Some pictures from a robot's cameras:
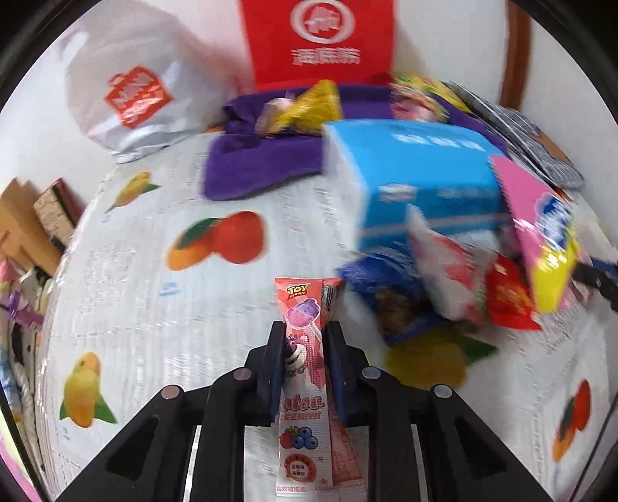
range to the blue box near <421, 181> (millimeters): 111
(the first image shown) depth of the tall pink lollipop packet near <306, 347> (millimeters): 103
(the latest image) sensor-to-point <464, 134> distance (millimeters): 139
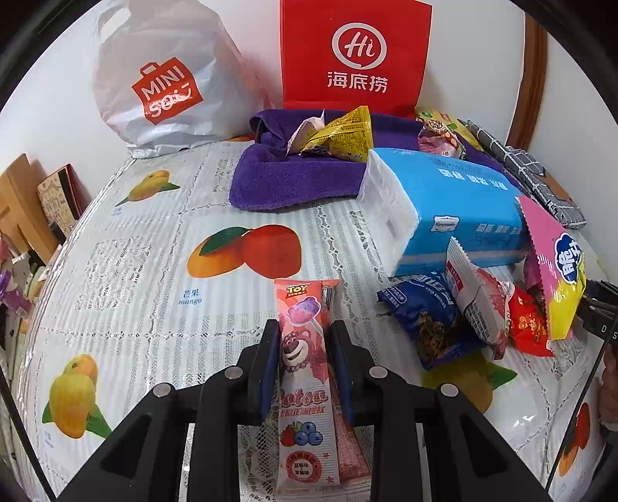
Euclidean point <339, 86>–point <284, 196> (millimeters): 253
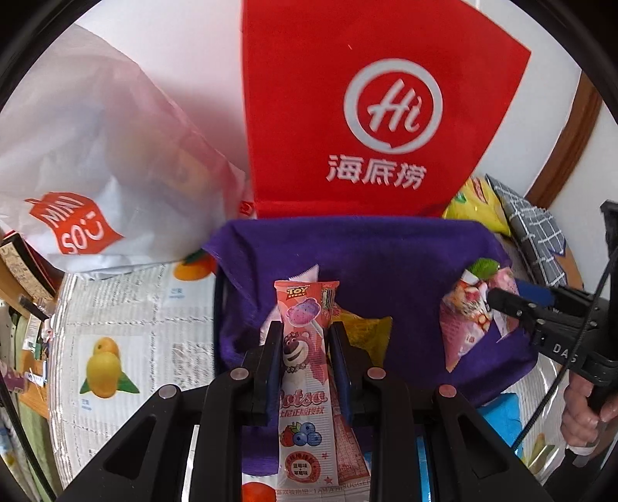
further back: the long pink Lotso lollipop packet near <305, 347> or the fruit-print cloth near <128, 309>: fruit-print cloth
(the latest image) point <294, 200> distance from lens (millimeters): 220
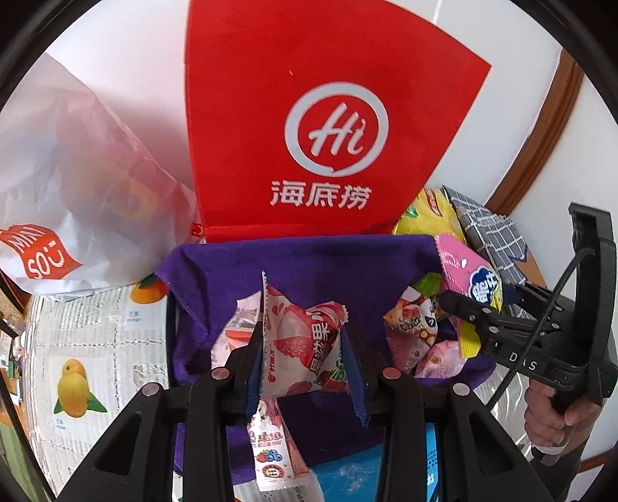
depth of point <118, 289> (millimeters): 205
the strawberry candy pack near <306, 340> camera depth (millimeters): 106
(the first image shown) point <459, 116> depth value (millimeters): 244
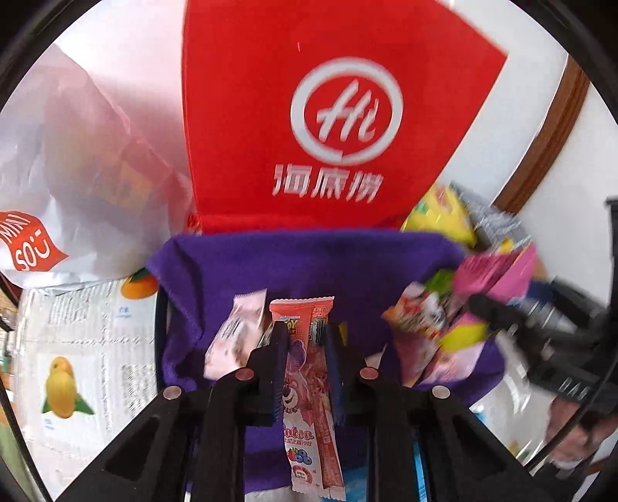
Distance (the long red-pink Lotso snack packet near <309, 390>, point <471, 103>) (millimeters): 241
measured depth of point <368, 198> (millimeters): 211
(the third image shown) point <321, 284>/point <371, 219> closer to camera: point <321, 284>
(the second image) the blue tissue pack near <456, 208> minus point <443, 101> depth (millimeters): -272
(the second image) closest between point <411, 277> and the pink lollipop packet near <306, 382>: pink lollipop packet near <306, 382>
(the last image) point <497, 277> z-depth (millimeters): 116
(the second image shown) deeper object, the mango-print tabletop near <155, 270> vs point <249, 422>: mango-print tabletop near <155, 270>
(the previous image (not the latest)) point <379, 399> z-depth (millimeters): 67
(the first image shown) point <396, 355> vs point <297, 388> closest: point <297, 388>
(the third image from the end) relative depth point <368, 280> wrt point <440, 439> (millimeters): 187
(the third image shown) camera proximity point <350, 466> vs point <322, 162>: point <350, 466>
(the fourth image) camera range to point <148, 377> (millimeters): 168
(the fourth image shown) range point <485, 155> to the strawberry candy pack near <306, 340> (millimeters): 542
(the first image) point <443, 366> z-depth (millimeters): 107
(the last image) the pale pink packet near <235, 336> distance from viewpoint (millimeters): 155
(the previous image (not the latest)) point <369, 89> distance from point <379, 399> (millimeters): 183
